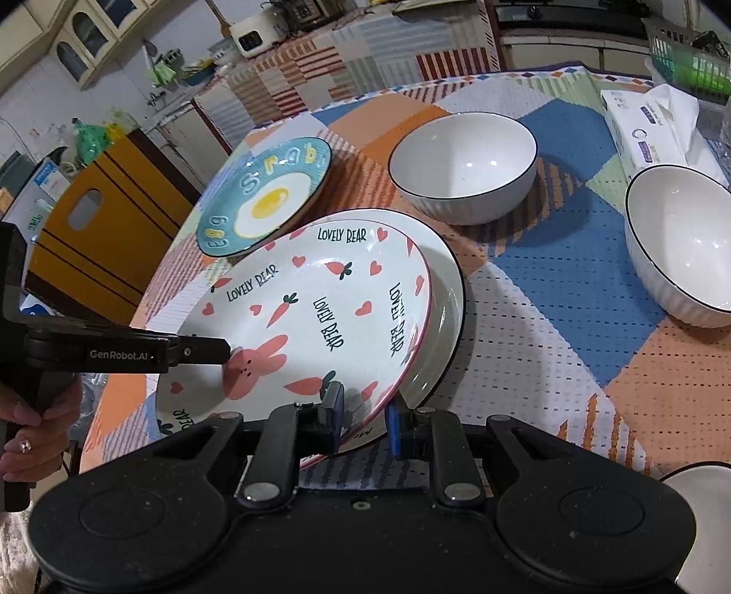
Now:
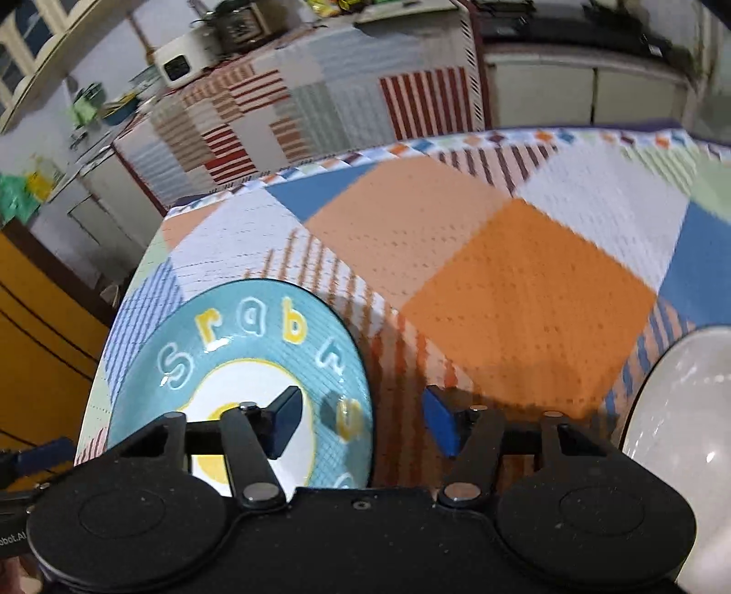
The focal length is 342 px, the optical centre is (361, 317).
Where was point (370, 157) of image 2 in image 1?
[370, 96]
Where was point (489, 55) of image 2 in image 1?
[506, 37]
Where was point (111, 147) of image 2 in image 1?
[191, 103]
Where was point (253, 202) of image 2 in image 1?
[303, 121]
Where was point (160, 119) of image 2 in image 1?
[236, 81]
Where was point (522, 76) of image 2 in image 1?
[535, 55]
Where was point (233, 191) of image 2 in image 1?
[292, 117]
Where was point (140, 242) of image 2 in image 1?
hidden
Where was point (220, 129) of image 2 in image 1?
[287, 92]
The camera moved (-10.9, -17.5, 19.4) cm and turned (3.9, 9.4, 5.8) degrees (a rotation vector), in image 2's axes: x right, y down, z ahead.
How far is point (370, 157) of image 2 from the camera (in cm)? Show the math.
In image 1: (370, 96)
Lens distortion: too large to triangulate
Depth by eye ≈ 29.6 cm
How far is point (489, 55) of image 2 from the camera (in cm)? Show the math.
In image 1: (506, 37)
Lens distortion: too large to triangulate
Depth by eye ≈ 68.5 cm
